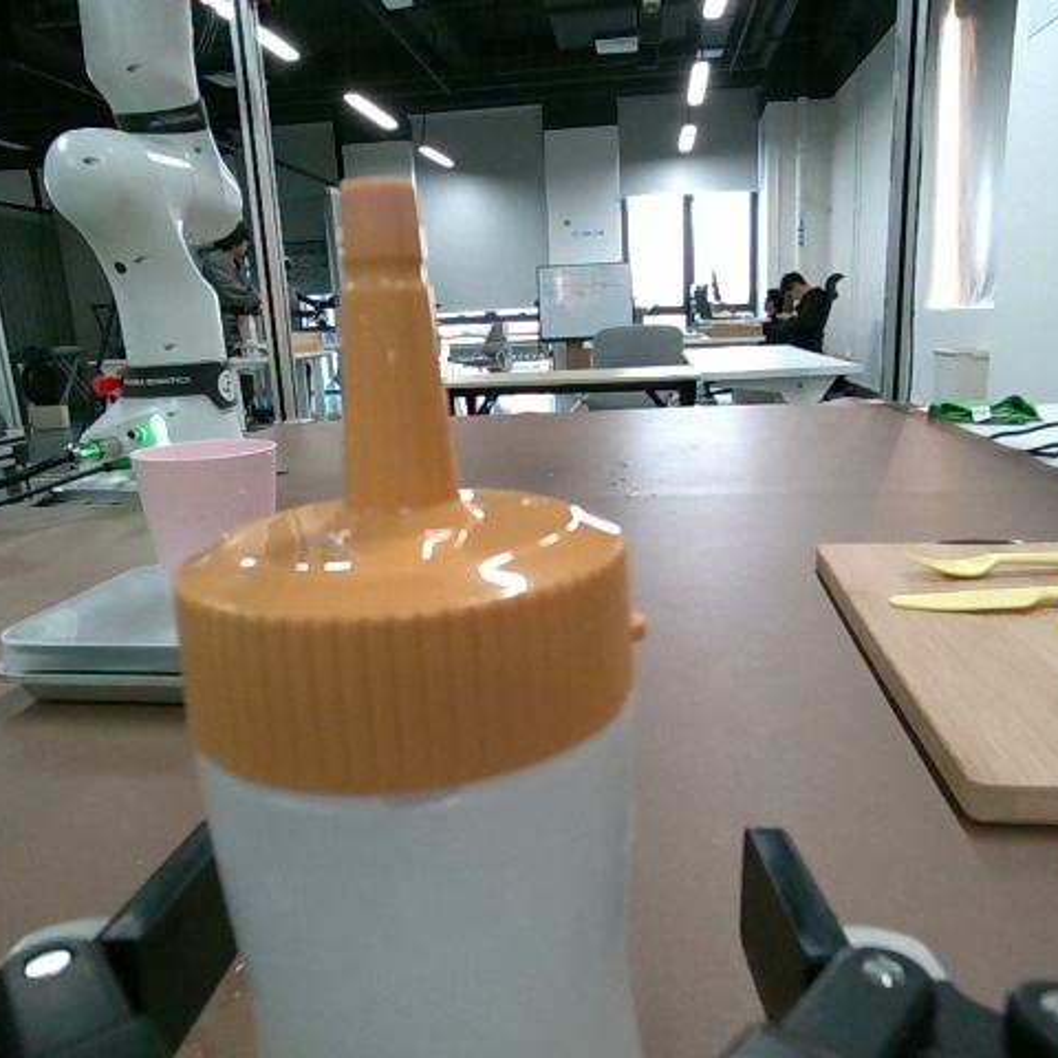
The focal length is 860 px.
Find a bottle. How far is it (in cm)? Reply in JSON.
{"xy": [408, 649], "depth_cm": 7.9}
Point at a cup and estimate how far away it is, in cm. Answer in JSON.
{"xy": [203, 486], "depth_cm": 44.1}
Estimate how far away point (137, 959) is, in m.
0.113
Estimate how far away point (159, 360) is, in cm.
97.4
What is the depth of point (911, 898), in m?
0.270
